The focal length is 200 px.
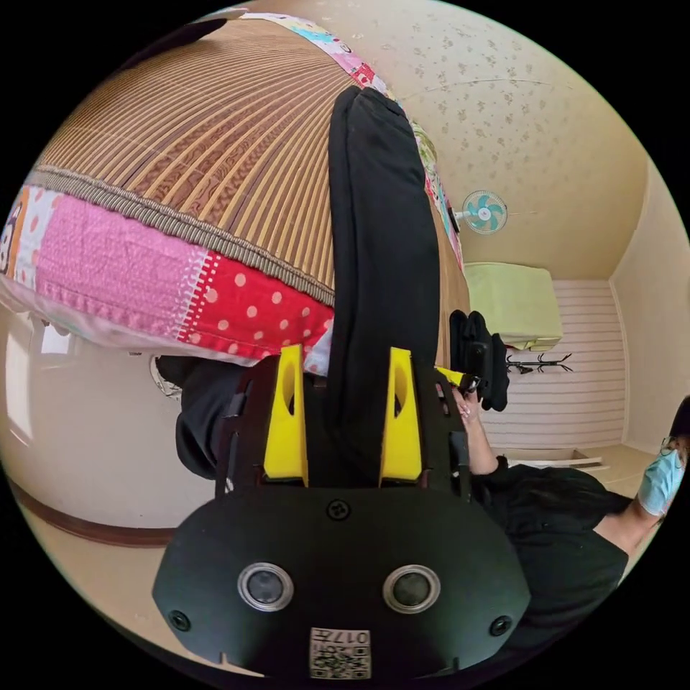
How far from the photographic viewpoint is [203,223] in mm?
96

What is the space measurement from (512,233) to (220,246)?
258.4cm

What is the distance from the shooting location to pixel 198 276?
0.10 metres

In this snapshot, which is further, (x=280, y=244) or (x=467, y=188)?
(x=467, y=188)

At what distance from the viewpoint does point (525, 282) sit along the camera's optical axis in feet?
6.13

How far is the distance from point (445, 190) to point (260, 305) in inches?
79.01

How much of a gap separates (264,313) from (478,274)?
277.7 cm

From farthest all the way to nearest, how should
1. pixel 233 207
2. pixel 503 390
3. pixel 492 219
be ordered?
pixel 492 219
pixel 503 390
pixel 233 207

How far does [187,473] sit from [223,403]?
71.8 cm

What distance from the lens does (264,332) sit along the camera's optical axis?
154 mm

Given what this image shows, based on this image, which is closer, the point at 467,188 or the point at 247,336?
the point at 247,336

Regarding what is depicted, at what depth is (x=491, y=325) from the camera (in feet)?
6.62

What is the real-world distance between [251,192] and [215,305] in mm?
97

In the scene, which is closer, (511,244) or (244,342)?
(244,342)

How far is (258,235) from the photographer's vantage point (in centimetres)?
12.9

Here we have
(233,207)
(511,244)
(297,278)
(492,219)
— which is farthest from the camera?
(511,244)

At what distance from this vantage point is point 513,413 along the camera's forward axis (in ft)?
6.83

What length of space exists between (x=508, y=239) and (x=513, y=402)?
2.02 meters

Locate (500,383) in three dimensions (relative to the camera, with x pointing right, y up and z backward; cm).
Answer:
(72.8, -14.7, -81.0)

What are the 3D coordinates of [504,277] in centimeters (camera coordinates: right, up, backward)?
(193.0, 94.4, -198.5)

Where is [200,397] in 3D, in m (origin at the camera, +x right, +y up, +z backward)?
(-0.149, -0.044, -0.168)

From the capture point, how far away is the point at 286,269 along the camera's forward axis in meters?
0.15

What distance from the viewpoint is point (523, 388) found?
2065 millimetres
